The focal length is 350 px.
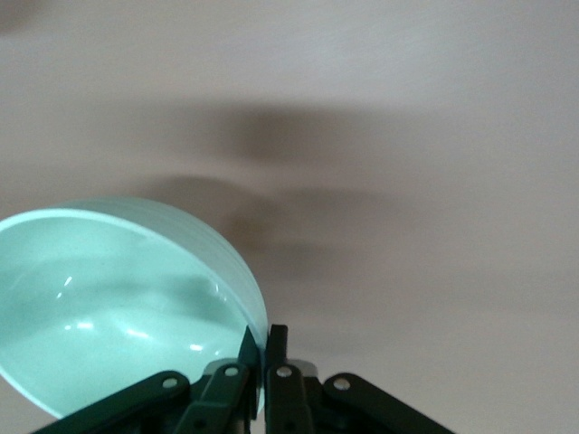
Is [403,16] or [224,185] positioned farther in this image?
[224,185]

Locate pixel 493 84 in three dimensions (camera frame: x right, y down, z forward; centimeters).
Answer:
(11.3, -7.5, 19.5)

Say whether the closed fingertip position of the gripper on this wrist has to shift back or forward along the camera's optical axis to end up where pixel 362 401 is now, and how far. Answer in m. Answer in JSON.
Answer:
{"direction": "back", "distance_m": 0.063}

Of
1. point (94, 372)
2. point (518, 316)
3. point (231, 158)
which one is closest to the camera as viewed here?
point (94, 372)

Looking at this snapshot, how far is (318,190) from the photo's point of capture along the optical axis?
0.225 meters

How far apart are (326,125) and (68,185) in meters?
0.179

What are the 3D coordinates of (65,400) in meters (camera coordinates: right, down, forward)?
(-0.109, 0.088, 0.167)

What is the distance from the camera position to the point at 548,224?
22.1cm

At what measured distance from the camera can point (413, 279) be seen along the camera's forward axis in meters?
0.243

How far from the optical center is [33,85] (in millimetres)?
215

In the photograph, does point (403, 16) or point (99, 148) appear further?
point (99, 148)

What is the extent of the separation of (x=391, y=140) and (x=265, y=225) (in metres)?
0.097

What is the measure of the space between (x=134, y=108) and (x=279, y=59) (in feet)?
0.310

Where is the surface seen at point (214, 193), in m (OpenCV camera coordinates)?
(-0.051, -0.016, 0.231)

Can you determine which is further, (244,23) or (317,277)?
(317,277)

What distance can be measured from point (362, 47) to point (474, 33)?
60mm

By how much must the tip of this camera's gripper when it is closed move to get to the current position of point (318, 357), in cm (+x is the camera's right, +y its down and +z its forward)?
(3.2, 5.0, 11.0)

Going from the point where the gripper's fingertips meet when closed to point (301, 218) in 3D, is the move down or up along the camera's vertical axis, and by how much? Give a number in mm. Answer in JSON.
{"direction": "up", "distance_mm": 60}

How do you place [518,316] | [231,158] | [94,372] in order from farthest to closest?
[518,316] → [231,158] → [94,372]

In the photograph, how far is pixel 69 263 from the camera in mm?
168

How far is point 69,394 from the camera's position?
169 millimetres

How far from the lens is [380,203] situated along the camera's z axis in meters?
0.225

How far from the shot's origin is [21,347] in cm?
15.8

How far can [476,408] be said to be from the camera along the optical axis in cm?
28.1

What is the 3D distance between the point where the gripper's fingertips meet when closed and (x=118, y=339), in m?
0.087

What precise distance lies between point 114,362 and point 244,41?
0.190 m

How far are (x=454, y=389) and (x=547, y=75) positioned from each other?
23.1cm
